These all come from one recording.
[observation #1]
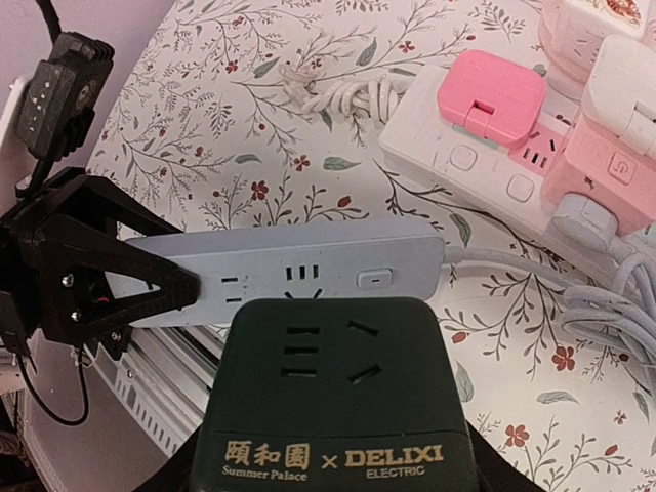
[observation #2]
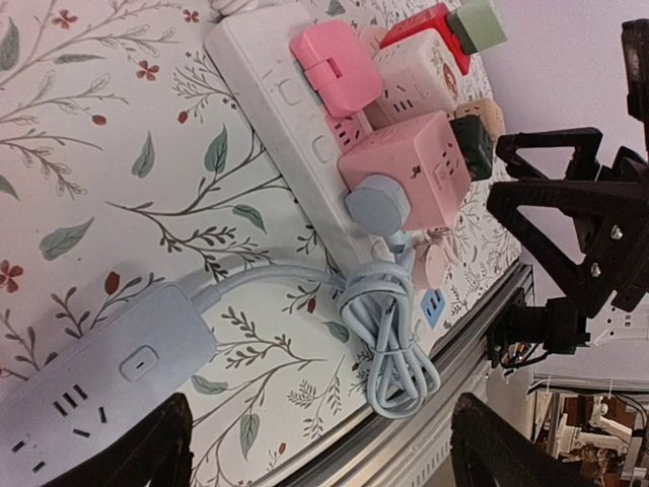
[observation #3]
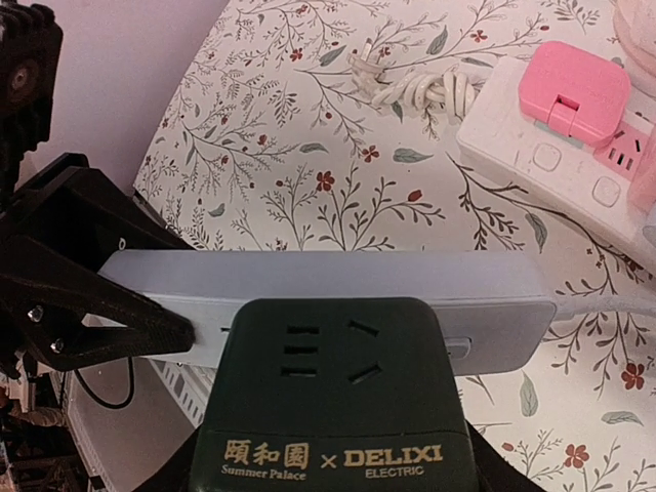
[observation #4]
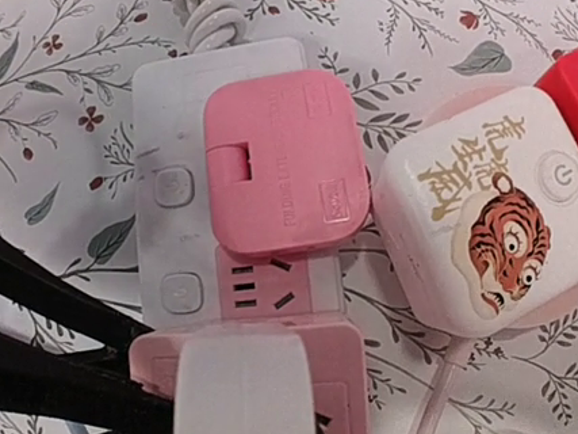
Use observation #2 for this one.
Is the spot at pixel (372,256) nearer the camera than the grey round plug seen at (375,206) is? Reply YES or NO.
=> NO
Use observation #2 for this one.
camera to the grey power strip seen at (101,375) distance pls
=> Roughly 11.8 centimeters from the viewpoint.
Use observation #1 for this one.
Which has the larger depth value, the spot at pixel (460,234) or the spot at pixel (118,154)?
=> the spot at pixel (118,154)
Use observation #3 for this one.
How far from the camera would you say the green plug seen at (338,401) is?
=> Looks like 6.5 centimeters.
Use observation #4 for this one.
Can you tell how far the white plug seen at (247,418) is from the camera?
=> Somewhere near 7.1 centimeters.
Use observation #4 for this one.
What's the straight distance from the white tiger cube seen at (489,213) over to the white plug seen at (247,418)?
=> Around 7.7 centimeters, point to point.
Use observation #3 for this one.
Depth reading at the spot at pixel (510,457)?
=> 18.2 centimeters.
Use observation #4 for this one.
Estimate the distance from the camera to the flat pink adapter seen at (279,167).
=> The camera is 15.7 centimeters from the flat pink adapter seen at (279,167).
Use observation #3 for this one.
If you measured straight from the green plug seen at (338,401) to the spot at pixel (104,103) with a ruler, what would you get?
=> About 57.9 centimeters apart.
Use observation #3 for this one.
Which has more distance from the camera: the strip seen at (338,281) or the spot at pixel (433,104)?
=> I think the spot at pixel (433,104).
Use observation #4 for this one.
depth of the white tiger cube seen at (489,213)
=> Estimated at 11.0 centimeters.
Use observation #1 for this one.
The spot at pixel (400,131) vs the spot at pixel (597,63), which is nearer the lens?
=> Looks like the spot at pixel (597,63).
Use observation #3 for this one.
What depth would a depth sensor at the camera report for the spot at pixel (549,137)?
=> Maybe 17.5 centimeters.
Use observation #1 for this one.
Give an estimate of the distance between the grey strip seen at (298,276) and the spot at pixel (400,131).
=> 12.8 centimeters
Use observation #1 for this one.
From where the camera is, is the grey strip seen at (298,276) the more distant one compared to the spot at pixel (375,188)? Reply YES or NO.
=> NO
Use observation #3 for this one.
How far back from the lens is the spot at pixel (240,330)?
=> Somewhere near 8.2 centimeters.
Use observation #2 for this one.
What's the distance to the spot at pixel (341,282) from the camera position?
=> That's 21.5 centimeters.
